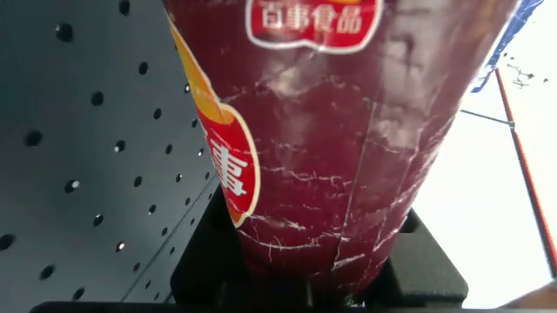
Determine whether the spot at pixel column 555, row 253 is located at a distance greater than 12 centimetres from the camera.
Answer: Yes
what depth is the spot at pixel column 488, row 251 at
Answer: That's 26.5 centimetres.
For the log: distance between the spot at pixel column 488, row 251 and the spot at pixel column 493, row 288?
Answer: They're about 3.7 centimetres apart.
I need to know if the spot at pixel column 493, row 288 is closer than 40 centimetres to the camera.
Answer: Yes
